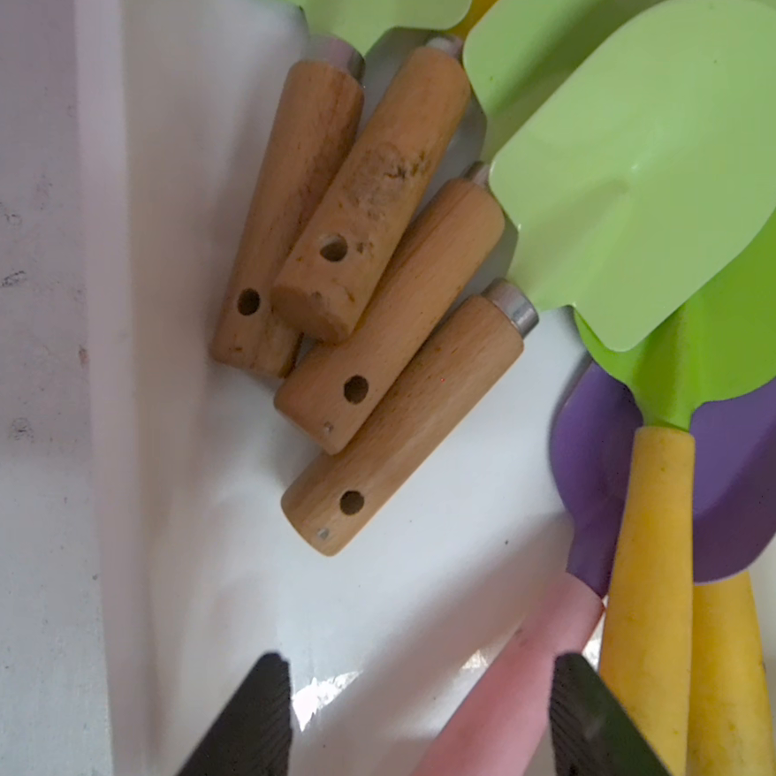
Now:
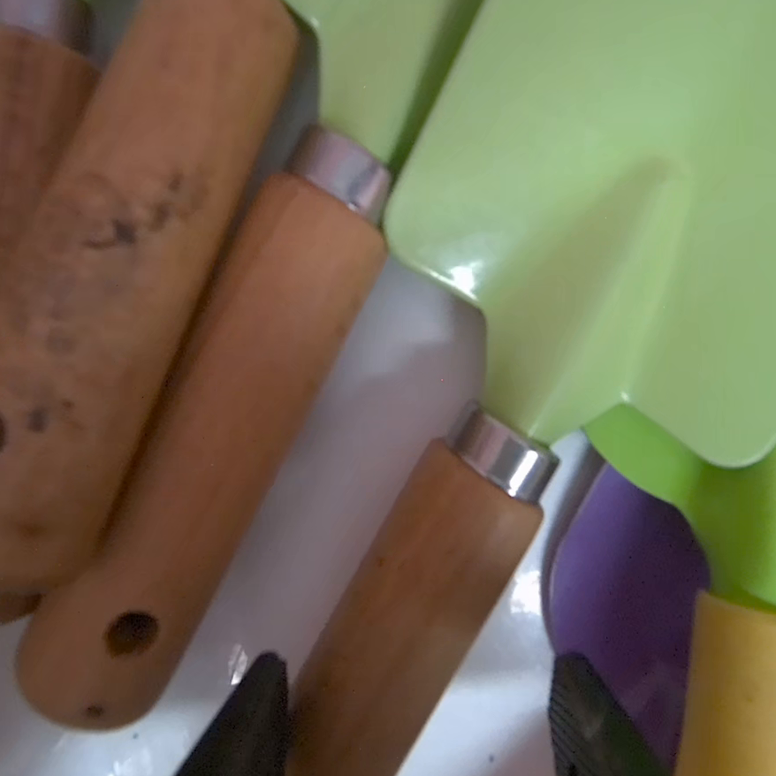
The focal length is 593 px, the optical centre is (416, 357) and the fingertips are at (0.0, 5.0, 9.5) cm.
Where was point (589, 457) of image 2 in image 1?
[585, 353]
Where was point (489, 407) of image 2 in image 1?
[511, 282]
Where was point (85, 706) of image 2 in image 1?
[324, 422]
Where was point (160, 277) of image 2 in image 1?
[410, 198]
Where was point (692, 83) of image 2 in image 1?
[642, 148]
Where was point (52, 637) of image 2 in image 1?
[313, 381]
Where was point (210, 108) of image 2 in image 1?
[438, 126]
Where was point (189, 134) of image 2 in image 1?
[429, 136]
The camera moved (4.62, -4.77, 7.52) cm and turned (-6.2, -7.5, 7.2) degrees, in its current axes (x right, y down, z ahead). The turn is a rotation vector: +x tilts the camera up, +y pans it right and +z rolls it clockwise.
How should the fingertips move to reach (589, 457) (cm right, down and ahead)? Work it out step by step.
Same point in image 1: (585, 353)
Lens distortion: small
Without the rotation = (585, 353) rotated by (6.2, 7.5, -7.2) degrees = (668, 259)
Shift in y = 259 − 457 = -198 px
Pixels from centre = 259 − 357 = -98 px
Depth = (focal length × move down − pixels from centre × move ahead) / shift = (593 × (-4.77) − (-98) × 7.52) / (-198) = (-2828.61 − (-736.96)) / (-198) = -2091.65 / (-198) = 10.6 cm
Right of the camera = (x − centre x) × depth / focal length = (589 − 416) × 10.6 / 593 = 3.1 cm
Down from the camera = (y − centre y) × depth / focal length = (457 − 357) × 10.6 / 593 = 1.8 cm
Offset = (right, down, depth) − fingertips = (3.1, 1.8, 10.6) − (0.0, 5.0, 9.5) = (3.1, -3.2, 1.1) cm
Is that point where the fingertips would close? no
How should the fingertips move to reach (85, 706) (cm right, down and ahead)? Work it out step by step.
Same point in image 1: (324, 422)
Lens distortion: small
Without the rotation = (324, 422) rotated by (6.2, 7.5, -7.2) degrees = (407, 363)
Shift in y = 363 − 706 = -343 px
Pixels from centre = 363 − 357 = 6 px
Depth = (focal length × move down − pixels from centre × move ahead) / shift = (593 × (-4.77) − 6 × 7.52) / (-343) = (-2828.61 − 45.12) / (-343) = -2873.73 / (-343) = 8.4 cm
Right of the camera ≈ -4.7 cm
Down from the camera ≈ 4.7 cm
Offset = (right, down, depth) − fingertips = (-4.7, 4.7, 8.4) − (0.0, 5.0, 9.5) = (-4.7, -0.3, -1.1) cm
Is that point where the fingertips would close? maybe
